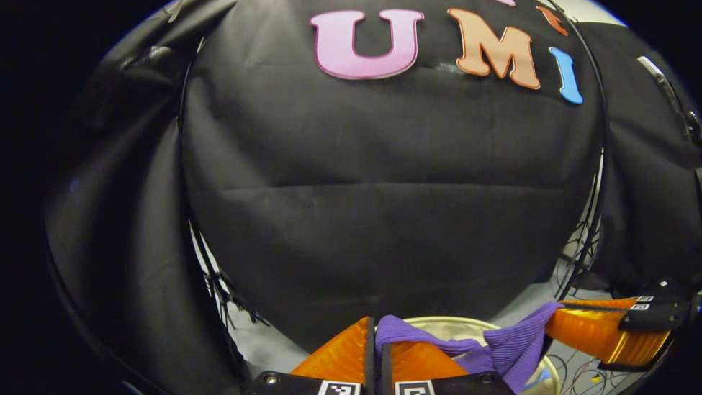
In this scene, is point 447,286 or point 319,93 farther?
point 447,286

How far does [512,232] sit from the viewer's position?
0.567 metres

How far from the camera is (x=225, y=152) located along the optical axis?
1.563 ft

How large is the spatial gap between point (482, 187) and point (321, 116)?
0.450 metres

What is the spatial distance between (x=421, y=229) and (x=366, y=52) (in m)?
0.532

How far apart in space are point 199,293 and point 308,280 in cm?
30.3

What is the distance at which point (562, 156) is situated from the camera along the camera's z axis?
0.487 m

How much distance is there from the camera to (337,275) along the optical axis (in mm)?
588

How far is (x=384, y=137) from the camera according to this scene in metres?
0.513

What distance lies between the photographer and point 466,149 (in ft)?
1.710

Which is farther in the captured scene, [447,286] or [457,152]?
[447,286]

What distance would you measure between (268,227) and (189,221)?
0.224 metres

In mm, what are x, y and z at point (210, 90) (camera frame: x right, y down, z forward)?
(-359, -312, 438)

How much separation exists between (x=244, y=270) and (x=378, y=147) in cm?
50.7

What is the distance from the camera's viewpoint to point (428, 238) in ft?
1.881

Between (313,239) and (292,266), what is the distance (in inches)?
4.32

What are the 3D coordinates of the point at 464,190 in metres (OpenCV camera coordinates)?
(0.290, -0.026, 0.540)

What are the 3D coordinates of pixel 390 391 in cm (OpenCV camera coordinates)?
(1.2, 8.0, 5.4)

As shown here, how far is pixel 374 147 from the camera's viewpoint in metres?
0.517

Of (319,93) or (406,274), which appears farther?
(406,274)

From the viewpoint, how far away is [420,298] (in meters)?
0.645
